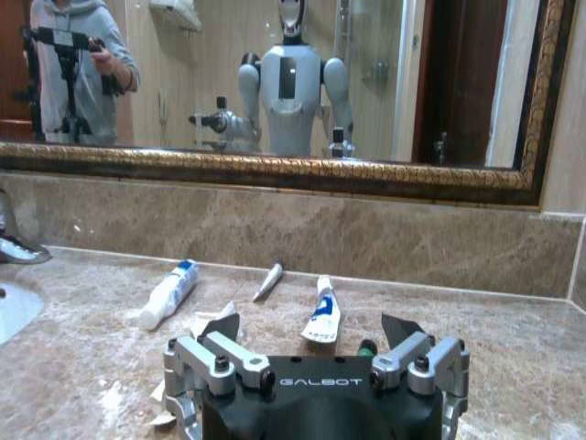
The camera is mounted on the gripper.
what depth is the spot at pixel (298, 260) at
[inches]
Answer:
24.1 in
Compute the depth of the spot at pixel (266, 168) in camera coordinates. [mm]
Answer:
580 mm
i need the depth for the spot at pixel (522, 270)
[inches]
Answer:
21.9 in
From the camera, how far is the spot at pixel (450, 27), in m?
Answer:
1.438 m
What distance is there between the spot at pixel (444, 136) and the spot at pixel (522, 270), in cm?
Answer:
106.6 cm
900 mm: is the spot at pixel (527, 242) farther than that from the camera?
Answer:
no
